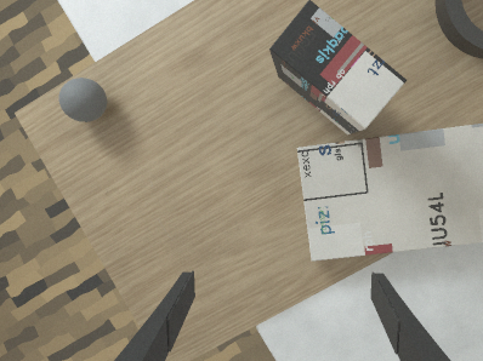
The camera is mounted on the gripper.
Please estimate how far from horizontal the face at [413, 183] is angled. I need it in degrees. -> 0°.
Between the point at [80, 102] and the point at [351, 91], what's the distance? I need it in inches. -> 9 inches.
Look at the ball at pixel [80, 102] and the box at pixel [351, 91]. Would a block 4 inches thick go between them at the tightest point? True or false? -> True.
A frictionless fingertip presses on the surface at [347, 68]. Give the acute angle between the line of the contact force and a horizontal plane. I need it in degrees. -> 90°.
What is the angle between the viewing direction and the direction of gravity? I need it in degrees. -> 10°.
